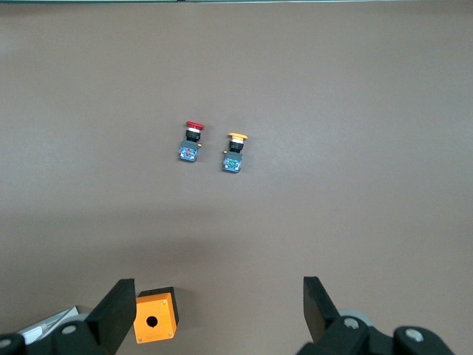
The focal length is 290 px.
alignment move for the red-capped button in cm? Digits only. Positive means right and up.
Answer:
(-7.5, +11.8)
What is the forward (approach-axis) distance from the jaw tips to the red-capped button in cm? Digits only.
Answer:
42.4
